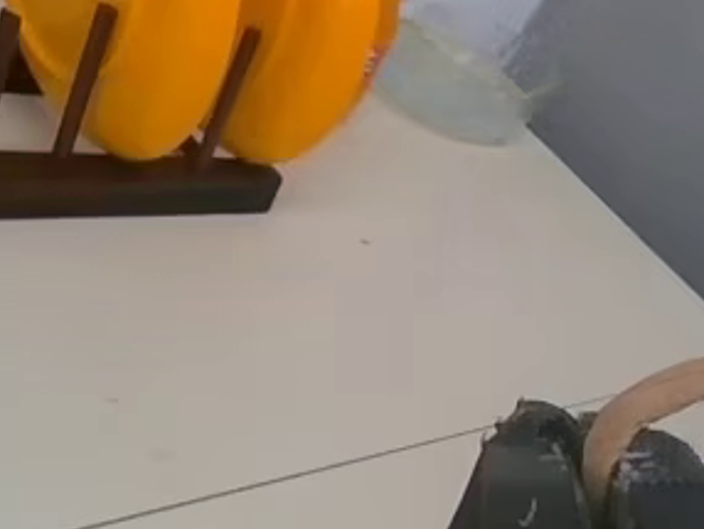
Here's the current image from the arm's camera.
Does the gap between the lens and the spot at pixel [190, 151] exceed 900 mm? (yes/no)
no
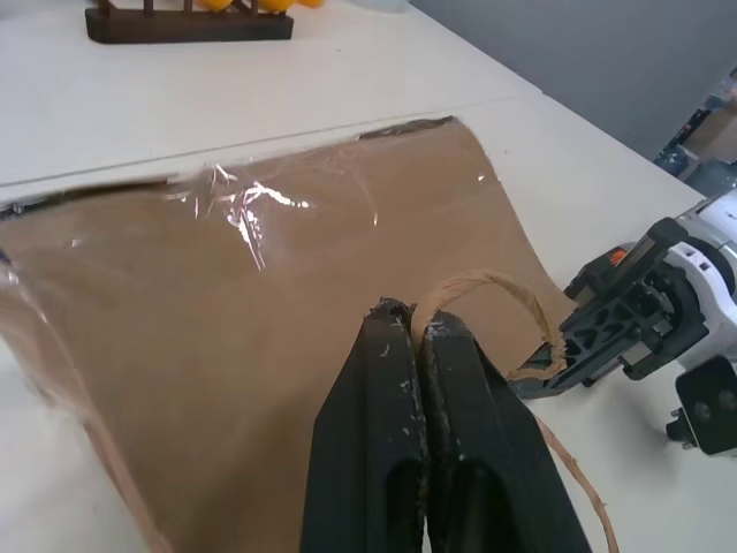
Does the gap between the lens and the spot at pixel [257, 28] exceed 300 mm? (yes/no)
yes
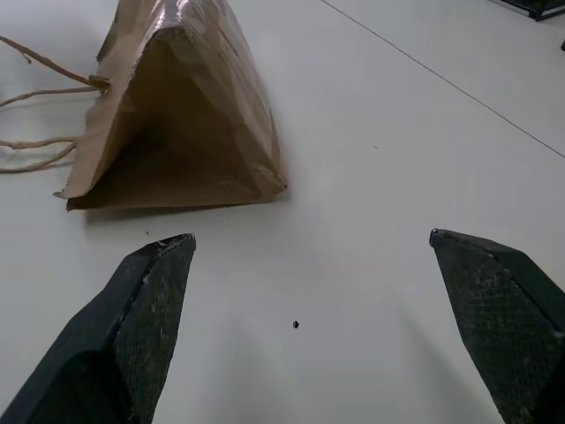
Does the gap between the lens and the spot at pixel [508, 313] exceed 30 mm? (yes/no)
yes
